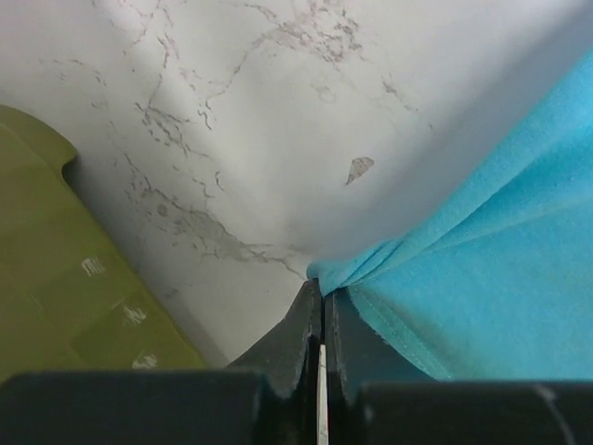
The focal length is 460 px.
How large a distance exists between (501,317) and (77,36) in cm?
17.5

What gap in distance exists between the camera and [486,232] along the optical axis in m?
0.142

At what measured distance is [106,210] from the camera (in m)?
0.185

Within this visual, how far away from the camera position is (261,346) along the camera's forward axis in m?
0.090

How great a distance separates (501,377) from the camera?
0.511ft

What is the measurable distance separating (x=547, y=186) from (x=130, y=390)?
0.133 metres

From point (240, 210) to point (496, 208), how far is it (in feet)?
0.287

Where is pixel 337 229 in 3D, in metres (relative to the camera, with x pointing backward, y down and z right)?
(-0.159, 0.003, 0.014)

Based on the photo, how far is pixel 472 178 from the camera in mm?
137

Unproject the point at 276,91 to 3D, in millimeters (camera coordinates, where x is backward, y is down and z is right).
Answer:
(-149, -42, -6)

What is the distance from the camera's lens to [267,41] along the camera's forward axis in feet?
0.473

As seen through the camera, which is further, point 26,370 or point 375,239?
point 375,239

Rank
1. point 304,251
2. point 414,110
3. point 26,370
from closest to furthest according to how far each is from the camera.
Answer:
point 26,370 < point 414,110 < point 304,251

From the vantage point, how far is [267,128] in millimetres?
154

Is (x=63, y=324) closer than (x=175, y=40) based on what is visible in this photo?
Yes

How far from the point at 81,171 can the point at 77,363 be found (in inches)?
3.28

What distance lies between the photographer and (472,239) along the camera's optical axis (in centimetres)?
14.4

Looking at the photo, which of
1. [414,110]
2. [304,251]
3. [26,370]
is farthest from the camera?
[304,251]

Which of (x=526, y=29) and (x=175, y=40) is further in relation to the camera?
(x=175, y=40)

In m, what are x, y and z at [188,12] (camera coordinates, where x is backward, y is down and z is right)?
(-0.149, -0.067, -0.034)

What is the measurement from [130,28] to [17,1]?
43mm

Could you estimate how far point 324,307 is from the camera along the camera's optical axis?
11.7 cm

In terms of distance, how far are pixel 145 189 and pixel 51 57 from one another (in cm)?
5.6
